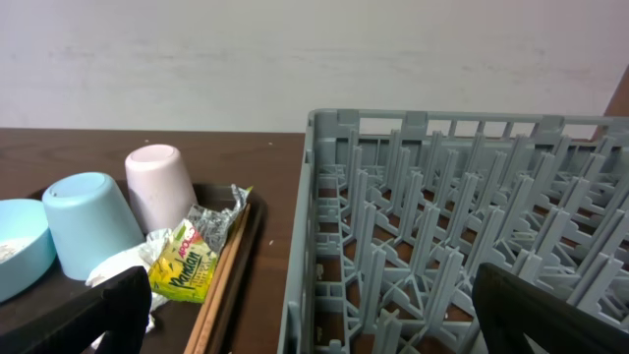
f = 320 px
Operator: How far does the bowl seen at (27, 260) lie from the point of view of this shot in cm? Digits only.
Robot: 27.5
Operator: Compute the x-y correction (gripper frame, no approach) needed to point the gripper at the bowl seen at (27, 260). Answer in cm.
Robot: left by 24.9 / down by 11.0
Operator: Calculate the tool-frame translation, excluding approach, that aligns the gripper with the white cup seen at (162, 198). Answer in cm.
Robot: left by 15.9 / down by 9.0
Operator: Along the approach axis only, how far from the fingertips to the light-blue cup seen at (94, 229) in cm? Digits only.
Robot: 16.3
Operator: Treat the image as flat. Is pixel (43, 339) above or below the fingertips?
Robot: below
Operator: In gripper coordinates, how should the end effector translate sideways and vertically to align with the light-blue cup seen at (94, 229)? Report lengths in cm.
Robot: left by 19.4 / down by 9.0
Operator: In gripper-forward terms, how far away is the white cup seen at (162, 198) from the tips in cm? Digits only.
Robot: 22.3
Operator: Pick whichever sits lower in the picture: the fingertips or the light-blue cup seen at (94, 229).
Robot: the fingertips
